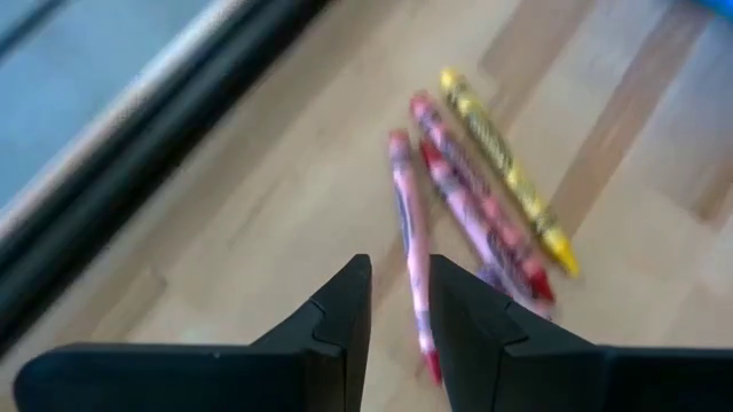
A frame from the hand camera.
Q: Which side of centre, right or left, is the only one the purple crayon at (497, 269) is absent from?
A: Left
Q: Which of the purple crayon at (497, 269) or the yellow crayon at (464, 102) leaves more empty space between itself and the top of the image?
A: The purple crayon
